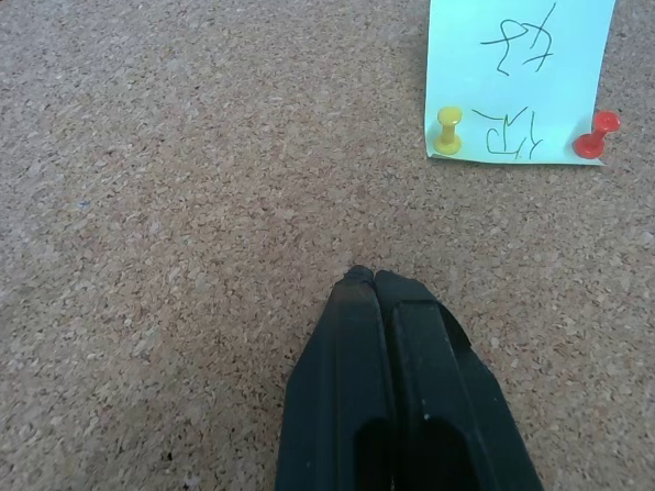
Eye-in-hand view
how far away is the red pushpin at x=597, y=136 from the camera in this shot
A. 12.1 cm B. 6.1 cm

A

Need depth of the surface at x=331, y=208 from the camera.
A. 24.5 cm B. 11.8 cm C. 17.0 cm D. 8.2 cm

B

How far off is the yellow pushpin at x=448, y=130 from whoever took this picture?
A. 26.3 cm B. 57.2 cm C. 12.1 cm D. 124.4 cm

C

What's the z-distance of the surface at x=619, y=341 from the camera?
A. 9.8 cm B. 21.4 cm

A

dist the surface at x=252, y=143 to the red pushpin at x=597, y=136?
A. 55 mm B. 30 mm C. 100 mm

C

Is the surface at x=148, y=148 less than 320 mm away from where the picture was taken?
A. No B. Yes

B

